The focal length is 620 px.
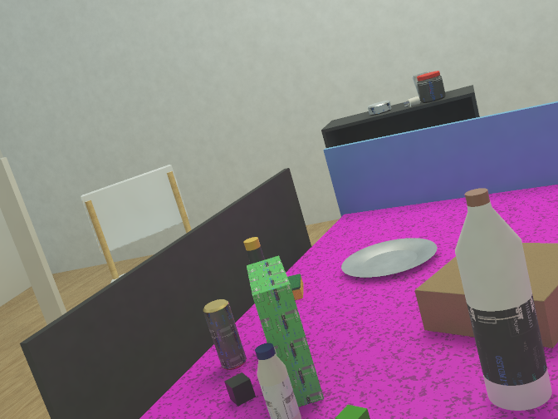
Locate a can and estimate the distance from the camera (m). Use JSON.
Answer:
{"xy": [224, 334], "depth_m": 1.204}

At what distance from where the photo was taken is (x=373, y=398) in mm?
995

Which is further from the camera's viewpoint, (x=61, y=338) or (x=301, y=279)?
(x=301, y=279)

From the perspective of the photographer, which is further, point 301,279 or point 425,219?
point 425,219

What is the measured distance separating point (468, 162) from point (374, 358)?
92.8cm

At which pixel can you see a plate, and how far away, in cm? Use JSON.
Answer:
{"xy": [389, 257], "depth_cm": 157.0}

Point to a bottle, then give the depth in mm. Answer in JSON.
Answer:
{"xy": [501, 308], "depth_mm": 831}

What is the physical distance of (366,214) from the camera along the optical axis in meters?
2.005

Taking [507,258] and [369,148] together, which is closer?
[507,258]

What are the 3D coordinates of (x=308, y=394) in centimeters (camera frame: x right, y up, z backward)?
(4.9, -30.8, -102.7)

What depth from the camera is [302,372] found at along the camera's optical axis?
1018 mm

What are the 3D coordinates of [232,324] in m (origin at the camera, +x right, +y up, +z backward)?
(-0.092, -0.227, -1.212)

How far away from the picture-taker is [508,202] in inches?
68.18

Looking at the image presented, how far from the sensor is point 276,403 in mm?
966

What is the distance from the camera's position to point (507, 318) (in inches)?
32.82

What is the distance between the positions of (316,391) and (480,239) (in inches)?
15.37

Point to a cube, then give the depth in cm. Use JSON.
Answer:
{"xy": [240, 389], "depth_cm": 108.5}

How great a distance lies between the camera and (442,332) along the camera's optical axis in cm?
113.6

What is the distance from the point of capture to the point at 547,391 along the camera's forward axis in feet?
2.862

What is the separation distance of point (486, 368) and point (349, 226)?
1.069m

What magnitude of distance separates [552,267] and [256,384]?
566 mm
